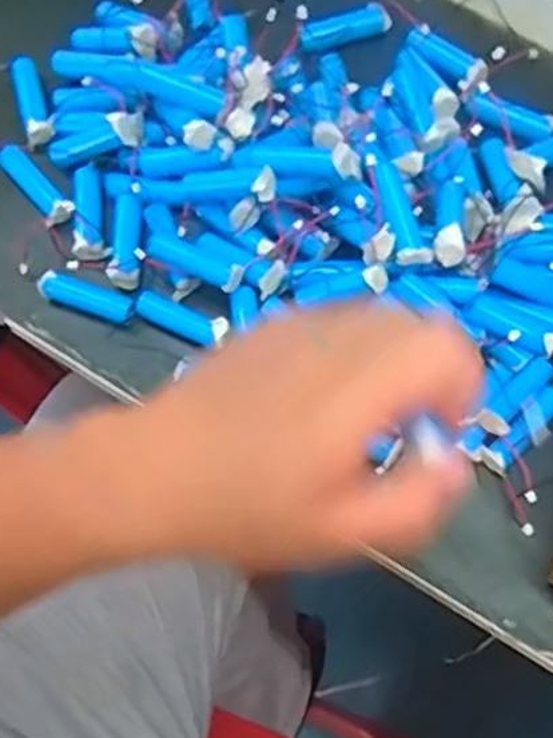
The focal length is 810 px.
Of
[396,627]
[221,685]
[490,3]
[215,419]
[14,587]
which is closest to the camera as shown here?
[215,419]

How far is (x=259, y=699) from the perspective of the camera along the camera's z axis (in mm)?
755

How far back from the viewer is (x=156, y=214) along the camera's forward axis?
461mm

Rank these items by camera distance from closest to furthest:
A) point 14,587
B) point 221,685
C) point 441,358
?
point 441,358 → point 14,587 → point 221,685

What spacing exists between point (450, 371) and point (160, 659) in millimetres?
343

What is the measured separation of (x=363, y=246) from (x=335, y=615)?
704 millimetres

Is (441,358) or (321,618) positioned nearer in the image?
(441,358)

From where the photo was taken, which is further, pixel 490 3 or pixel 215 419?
pixel 490 3

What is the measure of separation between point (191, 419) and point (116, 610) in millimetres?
268

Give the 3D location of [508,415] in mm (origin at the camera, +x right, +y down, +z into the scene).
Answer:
(116, 24, 400)

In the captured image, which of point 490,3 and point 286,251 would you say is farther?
point 490,3

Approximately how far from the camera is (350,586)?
101.2 cm

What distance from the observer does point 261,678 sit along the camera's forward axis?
2.486 ft

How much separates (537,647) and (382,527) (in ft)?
0.519

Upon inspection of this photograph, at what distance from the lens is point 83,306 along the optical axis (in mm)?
453

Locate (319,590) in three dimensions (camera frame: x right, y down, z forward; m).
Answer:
(0.055, 0.287, 1.020)

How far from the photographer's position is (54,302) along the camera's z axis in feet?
1.485

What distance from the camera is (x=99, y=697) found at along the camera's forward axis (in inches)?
19.72

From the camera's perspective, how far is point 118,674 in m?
0.505

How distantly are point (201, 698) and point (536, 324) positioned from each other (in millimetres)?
326

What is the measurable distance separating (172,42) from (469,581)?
352 millimetres

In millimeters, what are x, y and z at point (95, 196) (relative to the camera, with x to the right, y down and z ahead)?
(-98, -92, 472)

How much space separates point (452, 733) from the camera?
2.878 ft
